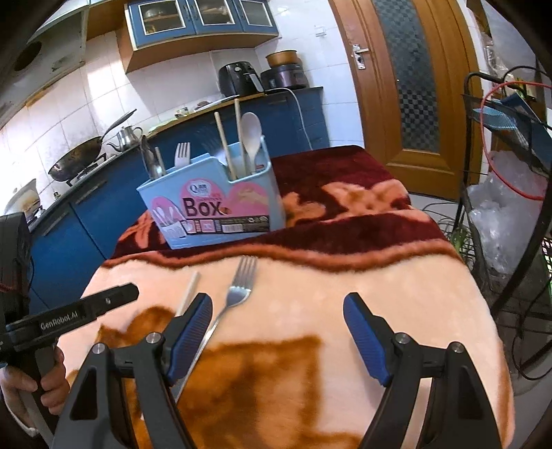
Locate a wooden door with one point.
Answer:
(411, 79)

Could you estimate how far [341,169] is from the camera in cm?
36.9

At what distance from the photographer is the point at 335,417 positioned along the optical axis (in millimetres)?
92

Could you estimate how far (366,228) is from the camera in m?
0.221

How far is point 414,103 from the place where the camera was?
860 millimetres

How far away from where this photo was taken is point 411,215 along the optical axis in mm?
217

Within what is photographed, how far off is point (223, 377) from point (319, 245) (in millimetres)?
158

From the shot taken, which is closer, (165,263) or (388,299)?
(388,299)

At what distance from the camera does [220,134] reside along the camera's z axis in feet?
0.842

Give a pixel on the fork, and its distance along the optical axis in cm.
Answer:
[235,297], 19.4 cm

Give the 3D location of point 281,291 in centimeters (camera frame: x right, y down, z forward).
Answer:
(0.4, 4.7, 18.8)

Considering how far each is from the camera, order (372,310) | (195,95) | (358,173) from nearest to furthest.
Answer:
(372,310) < (358,173) < (195,95)

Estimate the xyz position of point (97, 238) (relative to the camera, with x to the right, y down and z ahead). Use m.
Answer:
(-0.679, -0.003, 0.586)

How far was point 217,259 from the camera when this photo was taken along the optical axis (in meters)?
0.248

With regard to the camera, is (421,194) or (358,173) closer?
(358,173)

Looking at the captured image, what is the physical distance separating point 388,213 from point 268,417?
0.241 meters

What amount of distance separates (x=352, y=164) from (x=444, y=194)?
3.965ft

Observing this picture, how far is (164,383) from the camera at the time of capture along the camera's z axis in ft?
0.170

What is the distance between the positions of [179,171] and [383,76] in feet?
4.333
